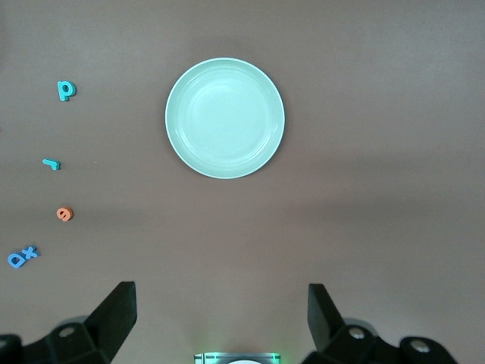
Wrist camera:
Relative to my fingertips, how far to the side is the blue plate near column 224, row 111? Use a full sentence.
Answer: The TCP must translate sideways to align with the blue plate near column 224, row 111, by 0.020 m to the left.
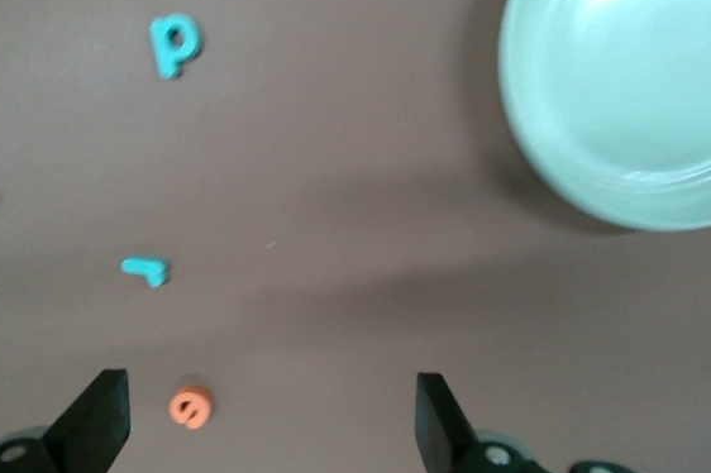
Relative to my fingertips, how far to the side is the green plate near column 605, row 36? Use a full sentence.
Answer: The TCP must translate sideways to align with the green plate near column 605, row 36, by 0.176 m to the right.
